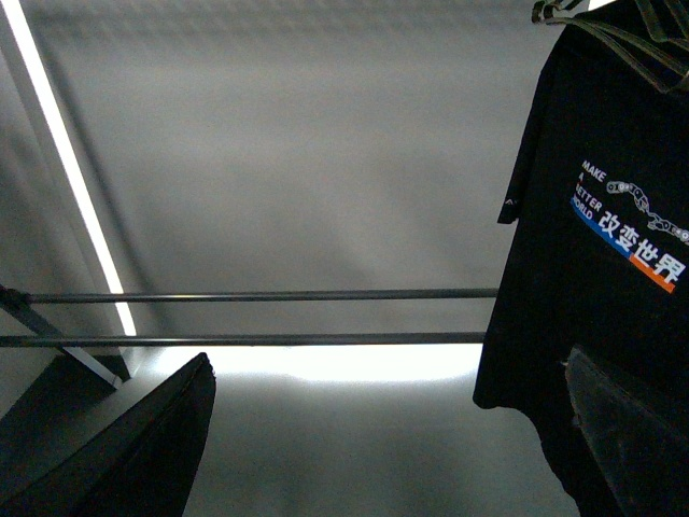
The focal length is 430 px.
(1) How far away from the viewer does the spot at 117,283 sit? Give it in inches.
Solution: 56.9
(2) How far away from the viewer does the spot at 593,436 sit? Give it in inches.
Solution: 3.6
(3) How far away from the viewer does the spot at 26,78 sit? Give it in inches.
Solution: 42.3
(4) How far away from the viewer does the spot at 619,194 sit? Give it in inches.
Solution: 22.5
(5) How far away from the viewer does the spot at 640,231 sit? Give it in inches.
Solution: 21.4
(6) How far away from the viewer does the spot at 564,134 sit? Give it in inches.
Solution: 25.3
